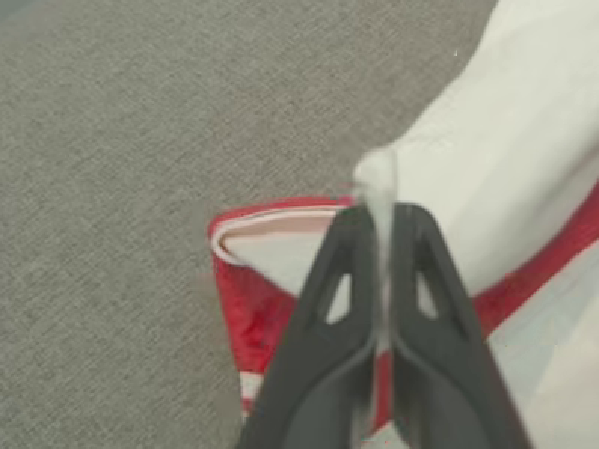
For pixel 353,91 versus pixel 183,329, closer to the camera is pixel 183,329.
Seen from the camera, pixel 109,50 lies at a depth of 31.7 cm.
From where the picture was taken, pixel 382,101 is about 27.4 cm away.
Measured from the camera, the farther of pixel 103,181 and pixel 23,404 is pixel 103,181.
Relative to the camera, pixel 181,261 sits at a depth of 25.0 cm.
